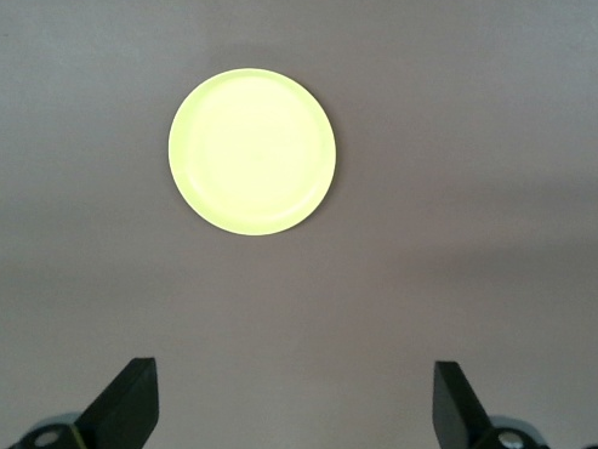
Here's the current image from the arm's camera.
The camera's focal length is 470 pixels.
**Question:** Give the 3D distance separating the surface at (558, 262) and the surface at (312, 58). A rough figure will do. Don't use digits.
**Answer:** Thirty-seven centimetres

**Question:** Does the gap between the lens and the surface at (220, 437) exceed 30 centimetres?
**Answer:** Yes

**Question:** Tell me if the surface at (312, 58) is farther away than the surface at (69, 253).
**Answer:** No

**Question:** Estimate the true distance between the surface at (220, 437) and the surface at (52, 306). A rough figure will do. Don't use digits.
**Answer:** Twenty-seven centimetres

